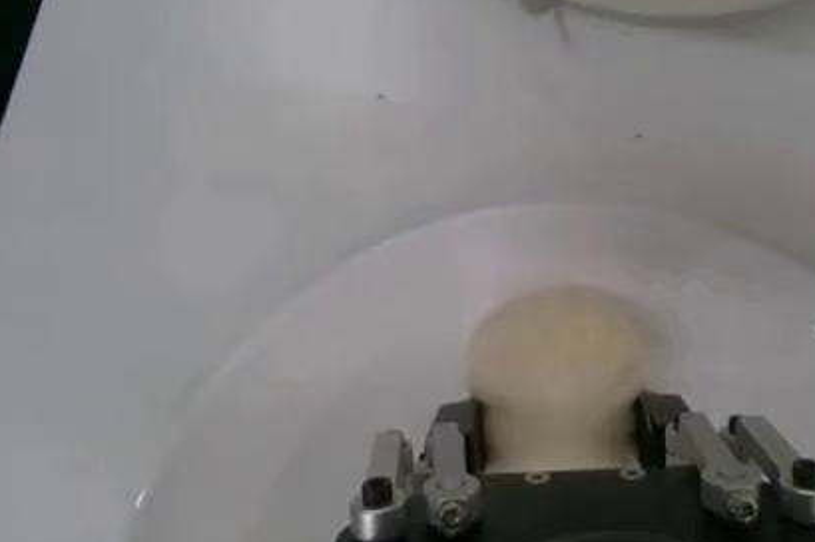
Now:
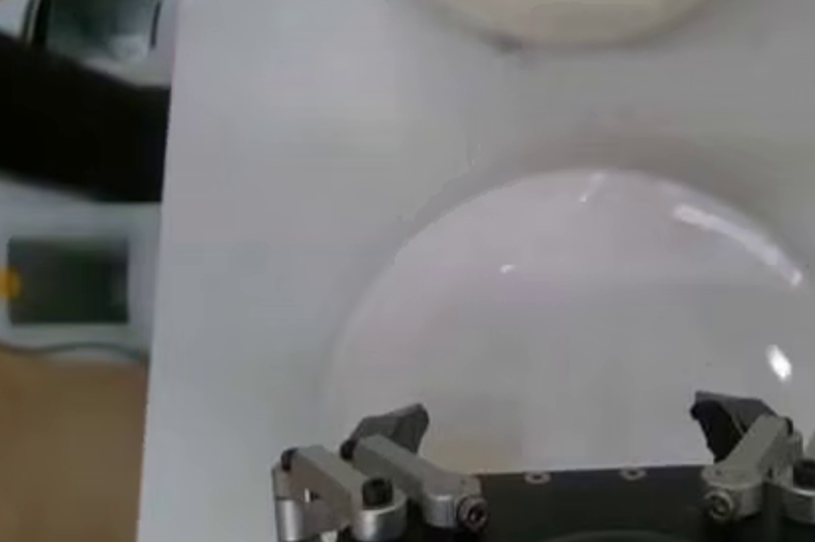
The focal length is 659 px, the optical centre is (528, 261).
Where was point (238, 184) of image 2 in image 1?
[110, 140]
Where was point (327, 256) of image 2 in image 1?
[214, 263]
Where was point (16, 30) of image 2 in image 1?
out of view
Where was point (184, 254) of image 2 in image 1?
[11, 228]
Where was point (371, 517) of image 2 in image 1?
on the gripper
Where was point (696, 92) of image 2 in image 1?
[795, 108]
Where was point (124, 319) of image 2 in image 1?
hidden
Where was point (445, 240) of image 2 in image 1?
[381, 267]
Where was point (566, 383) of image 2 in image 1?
hidden
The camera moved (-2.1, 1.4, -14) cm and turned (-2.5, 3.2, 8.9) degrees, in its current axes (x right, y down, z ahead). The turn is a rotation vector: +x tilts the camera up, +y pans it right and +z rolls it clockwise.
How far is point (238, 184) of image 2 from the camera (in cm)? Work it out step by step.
In image 1: (110, 140)
Lens distortion: small
Corrected for the turn = (110, 140) rotated by (2.5, -3.2, -8.9) degrees = (36, 177)
Disparity in x = 36 - 238 = -202 px
Pixels from centre = 36 - 528 = -492 px
Depth = (focal length · move right - pixels from centre · move ahead) / disparity = (659 · (-2.1) - (-492) · (-14)) / (-202) = (-1383.9 - 6888) / (-202) = -8271.9 / (-202) = 40.9 cm
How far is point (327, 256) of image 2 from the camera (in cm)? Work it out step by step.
In image 1: (214, 263)
Lens distortion: small
Corrected for the turn = (214, 263) rotated by (2.5, -3.2, -8.9) degrees = (170, 287)
Disparity in x = 170 - 327 = -157 px
Pixels from centre = 170 - 528 = -358 px
Depth = (focal length · move right - pixels from centre · move ahead) / disparity = (659 · (-2.1) - (-358) · (-14)) / (-157) = (-1383.9 - 5012) / (-157) = -6395.9 / (-157) = 40.7 cm
